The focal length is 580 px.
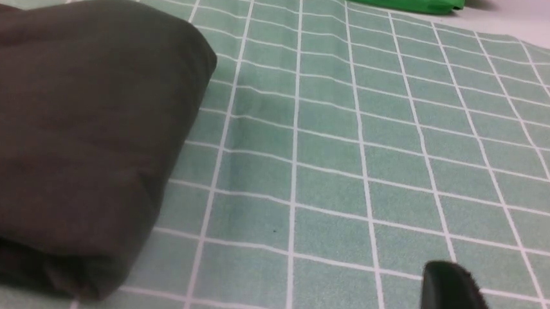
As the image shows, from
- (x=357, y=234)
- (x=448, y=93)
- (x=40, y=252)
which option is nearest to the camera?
(x=40, y=252)

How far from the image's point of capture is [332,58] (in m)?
0.453

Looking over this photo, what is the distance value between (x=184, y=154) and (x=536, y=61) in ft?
1.205

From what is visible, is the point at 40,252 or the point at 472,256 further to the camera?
the point at 472,256

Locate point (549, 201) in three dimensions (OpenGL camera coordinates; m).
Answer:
(0.172, -0.030, -0.359)

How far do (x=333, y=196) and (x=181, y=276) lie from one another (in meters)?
0.103

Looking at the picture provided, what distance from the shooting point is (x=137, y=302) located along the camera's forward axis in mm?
239

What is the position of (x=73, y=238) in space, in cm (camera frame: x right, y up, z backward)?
(-7.3, -3.0, -21.7)

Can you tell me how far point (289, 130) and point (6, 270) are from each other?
187 millimetres

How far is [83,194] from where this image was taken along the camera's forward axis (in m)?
0.234

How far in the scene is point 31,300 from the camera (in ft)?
0.753

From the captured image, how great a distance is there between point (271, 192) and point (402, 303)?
91 mm

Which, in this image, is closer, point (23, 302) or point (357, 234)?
point (23, 302)

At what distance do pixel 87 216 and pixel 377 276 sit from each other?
5.34 inches

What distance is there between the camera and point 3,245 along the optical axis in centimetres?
22.6

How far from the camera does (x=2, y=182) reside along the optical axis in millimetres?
240

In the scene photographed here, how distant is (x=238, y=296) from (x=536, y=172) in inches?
9.29

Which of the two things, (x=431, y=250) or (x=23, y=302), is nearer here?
(x=23, y=302)

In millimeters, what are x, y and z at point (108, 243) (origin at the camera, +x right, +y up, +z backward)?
(-61, -33, -220)

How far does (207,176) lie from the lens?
0.310 metres

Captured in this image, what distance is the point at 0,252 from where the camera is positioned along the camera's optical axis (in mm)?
226

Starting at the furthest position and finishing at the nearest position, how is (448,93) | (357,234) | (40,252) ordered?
(448,93)
(357,234)
(40,252)

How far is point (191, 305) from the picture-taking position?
246 mm
